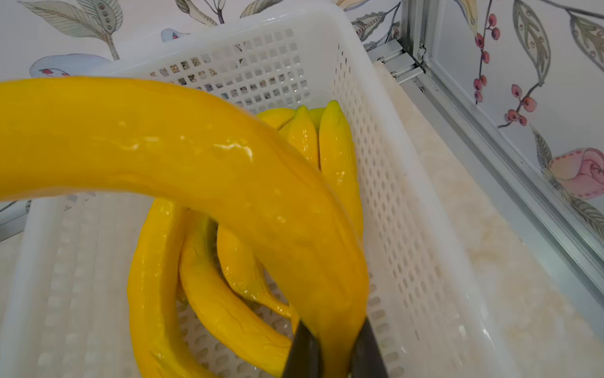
**Depth estimate for the white basket at (x=341, y=21), please.**
~0.282 m

**the depth at the spot at (x=80, y=318)?**
~0.253 m

**Which is farther from the spot the photo was taken from, the spot at (x=196, y=321) or the yellow banana at (x=111, y=143)?**
the spot at (x=196, y=321)

**How far is the white basket at (x=341, y=21) from the spot at (x=509, y=253)?**
~0.238 m

**Would you say the spot at (x=375, y=40) is behind the spot at (x=585, y=265), depth-wise, from the camera's view?**
yes

**Calculate the distance from the spot at (x=80, y=318) to the yellow banana at (x=111, y=143).**
~0.234 m

**How far away does the spot at (x=509, y=253) sit from the point where this was shot?**
~0.266 m

